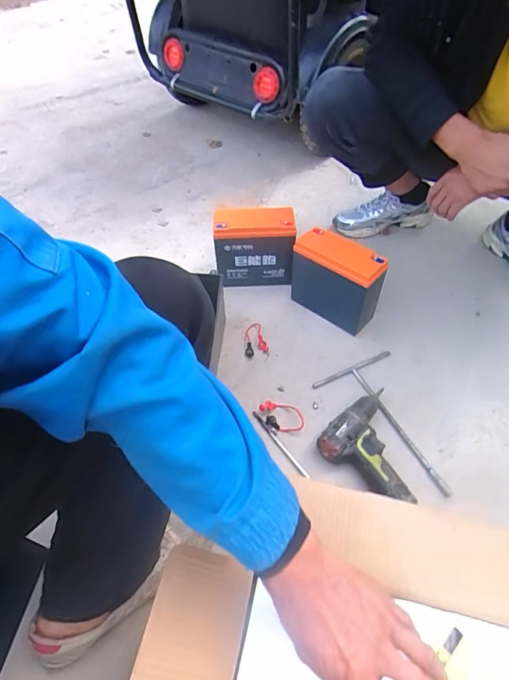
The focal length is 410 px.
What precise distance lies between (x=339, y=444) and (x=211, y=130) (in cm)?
137.1

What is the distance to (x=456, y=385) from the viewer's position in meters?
0.822

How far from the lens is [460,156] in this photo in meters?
0.788

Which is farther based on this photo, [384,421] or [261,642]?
[384,421]

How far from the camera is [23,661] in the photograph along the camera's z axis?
558 mm

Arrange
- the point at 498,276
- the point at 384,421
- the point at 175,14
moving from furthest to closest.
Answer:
1. the point at 175,14
2. the point at 498,276
3. the point at 384,421

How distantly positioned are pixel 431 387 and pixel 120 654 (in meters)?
0.686

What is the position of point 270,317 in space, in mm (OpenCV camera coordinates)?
(38, -51, 952)

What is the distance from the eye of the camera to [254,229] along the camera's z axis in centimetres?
90.5

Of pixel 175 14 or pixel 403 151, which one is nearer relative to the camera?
pixel 403 151

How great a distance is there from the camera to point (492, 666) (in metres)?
0.403

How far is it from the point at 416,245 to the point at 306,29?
83.8 cm

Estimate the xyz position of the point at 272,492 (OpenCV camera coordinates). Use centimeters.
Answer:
(1.5, 12.4, 33.2)

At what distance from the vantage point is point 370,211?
1.136 m

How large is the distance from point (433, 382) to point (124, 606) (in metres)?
0.659

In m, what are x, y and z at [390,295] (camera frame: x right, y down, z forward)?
(0.345, -0.113, 1.037)

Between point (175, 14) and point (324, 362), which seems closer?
point (324, 362)

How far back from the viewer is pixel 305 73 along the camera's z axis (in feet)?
4.390

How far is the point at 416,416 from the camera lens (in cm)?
78.0

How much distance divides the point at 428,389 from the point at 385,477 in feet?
0.772

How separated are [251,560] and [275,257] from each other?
73.1 centimetres

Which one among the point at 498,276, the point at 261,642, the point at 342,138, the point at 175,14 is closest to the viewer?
the point at 261,642

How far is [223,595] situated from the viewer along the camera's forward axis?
41.2 centimetres
